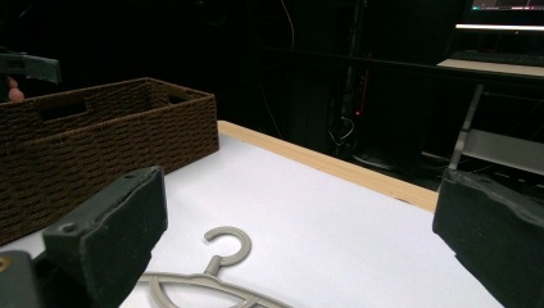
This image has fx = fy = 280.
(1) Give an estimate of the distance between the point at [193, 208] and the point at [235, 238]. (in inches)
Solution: roughly 3.8 inches
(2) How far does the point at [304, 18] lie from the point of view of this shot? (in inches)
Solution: roughly 52.7 inches
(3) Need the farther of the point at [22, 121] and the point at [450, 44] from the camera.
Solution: the point at [450, 44]
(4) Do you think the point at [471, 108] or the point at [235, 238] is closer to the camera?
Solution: the point at [235, 238]
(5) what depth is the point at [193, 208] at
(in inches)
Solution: roughly 16.9 inches
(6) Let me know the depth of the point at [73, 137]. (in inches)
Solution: roughly 15.0 inches
